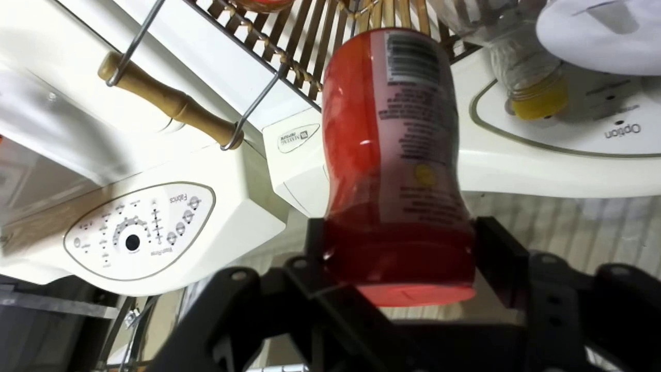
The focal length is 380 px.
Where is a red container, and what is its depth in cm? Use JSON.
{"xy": [398, 229], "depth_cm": 13.7}
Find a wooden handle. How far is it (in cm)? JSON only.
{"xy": [168, 98], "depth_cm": 26.7}
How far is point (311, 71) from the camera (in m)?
0.325
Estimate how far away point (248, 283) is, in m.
0.108
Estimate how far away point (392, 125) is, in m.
0.157
